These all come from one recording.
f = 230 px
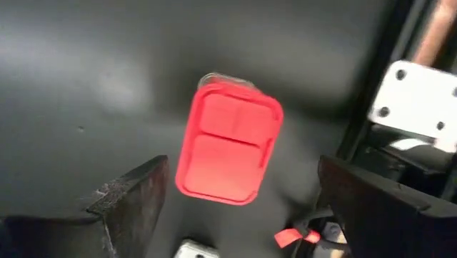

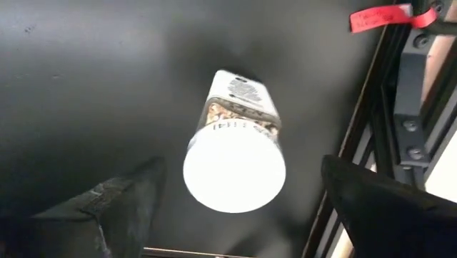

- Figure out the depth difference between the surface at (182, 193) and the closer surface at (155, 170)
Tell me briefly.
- Estimated 169 mm.
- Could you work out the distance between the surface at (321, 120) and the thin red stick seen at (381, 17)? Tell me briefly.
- ~88 mm
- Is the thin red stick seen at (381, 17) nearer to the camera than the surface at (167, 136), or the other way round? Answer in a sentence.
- Pretty sure it's the thin red stick seen at (381, 17).
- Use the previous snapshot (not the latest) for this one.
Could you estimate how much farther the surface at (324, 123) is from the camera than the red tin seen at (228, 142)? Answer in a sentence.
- I'd say 84 mm.
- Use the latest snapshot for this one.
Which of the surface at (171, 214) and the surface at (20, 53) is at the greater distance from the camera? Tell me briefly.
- the surface at (171, 214)
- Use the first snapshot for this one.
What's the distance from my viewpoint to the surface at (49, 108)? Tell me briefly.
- Somewhere near 195 mm.
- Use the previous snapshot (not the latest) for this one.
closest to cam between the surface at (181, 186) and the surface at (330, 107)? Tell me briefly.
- Going with the surface at (181, 186).
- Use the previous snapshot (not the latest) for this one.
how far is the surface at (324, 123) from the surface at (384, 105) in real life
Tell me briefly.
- roughly 46 mm
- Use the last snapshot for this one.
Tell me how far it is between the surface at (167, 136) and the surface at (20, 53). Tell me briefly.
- Approximately 143 mm.
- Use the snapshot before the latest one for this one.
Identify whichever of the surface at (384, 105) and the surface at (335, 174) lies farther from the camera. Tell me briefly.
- The surface at (384, 105), by depth.
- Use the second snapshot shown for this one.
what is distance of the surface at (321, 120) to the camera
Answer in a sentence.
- It's 206 mm away.
